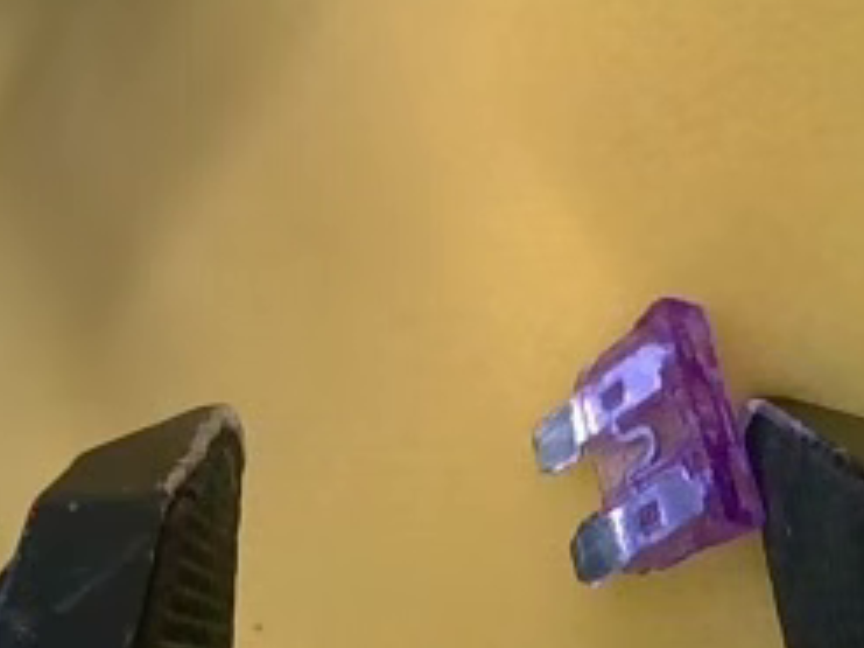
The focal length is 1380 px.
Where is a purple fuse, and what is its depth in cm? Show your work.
Position in the image: (659, 443)
Edge pixels: (610, 347), (676, 561)
Apparent size = sqrt((676 - 610)^2 + (561 - 347)^2) = 224 px
Actual size ≈ 1.8 cm
Distance from the camera = focal length * actual size / apparent size = 1380 * 1.8 / 224 = 11.1 cm
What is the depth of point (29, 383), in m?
0.202
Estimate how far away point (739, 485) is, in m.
0.102
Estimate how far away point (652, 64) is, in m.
0.113
